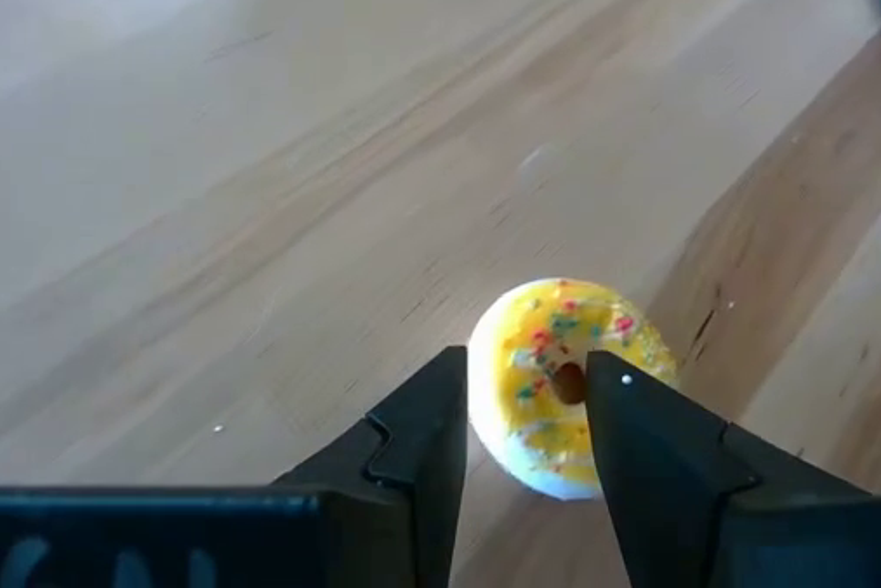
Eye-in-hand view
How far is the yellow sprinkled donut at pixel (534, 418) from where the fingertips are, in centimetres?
1 cm
